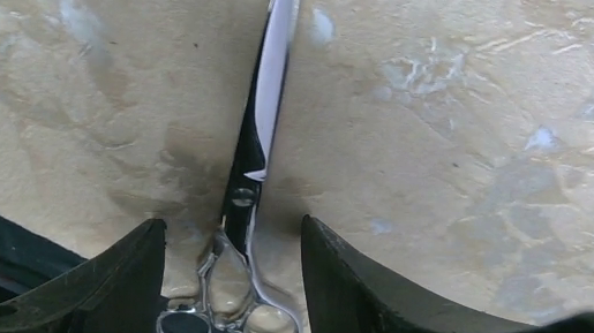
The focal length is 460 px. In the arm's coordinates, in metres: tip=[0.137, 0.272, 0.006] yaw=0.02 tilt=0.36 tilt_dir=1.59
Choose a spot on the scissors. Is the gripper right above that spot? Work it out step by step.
Scissors: at (233, 234)
Where the gripper would land: (229, 227)
Error right in the image ≈ 0.001 m
Error up in the image ≈ -0.003 m
Image right, in the arm's axes = (cos(yaw), sin(yaw)) = (cos(0.02), sin(0.02)) = (1.000, 0.020)
Image up, in the arm's axes = (-sin(yaw), cos(yaw)) = (-0.020, 1.000)
Move = error right × image right + error up × image up = 0.001 × (1.000, 0.020) + (-0.003) × (-0.020, 1.000) = (0.001, -0.003) m
Target = tip + move = (0.137, 0.272) + (0.001, -0.003) = (0.138, 0.269) m
Distance to move = √(0.001² + (-0.003)²) = 0.003 m
Lined up (within 0.02 m)? 0.003 < 0.02, so yes
